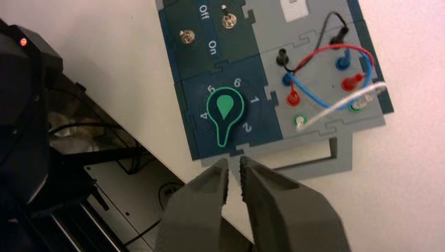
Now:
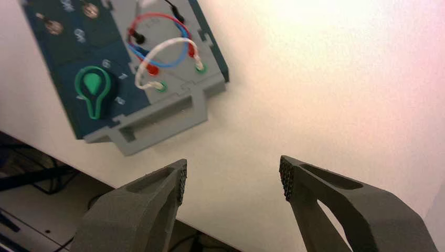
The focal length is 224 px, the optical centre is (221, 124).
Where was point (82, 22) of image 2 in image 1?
[218, 33]
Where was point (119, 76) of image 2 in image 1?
[252, 100]
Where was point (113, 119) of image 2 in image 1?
[236, 147]
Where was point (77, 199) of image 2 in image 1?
[152, 185]
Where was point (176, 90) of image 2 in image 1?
[318, 128]
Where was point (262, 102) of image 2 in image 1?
[400, 150]
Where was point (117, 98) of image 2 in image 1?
[245, 125]
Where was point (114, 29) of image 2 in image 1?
[253, 44]
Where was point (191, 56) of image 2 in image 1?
[348, 91]
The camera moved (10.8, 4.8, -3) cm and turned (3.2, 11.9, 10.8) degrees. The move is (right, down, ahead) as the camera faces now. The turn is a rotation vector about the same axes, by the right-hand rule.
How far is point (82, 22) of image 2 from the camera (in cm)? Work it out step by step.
In image 1: (218, 33)
Lens distortion: small
With the camera's turn undone = (218, 33) rotated by (-3.2, -11.9, -10.8) degrees = (155, 51)
Shift in x = 155 - 82 = 73 px
Pixels from centre = 155 - 221 = -66 px
Depth = (focal length × move right - pixels from centre × move ahead) / shift = (224 × 10.8 - (-66) × (-3)) / 73 = (2419.2 - 198) / 73 = 2221.2 / 73 = 30.4 cm
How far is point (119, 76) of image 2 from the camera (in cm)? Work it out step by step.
In image 1: (252, 100)
Lens distortion: small
With the camera's turn undone = (252, 100) rotated by (-3.2, -11.9, -10.8) degrees = (202, 112)
Shift in x = 202 - 119 = 83 px
Pixels from centre = 202 - 221 = -19 px
Depth = (focal length × move right - pixels from centre × move ahead) / shift = (224 × 10.8 - (-19) × (-3)) / 83 = (2419.2 - 57) / 83 = 2362.2 / 83 = 28.5 cm
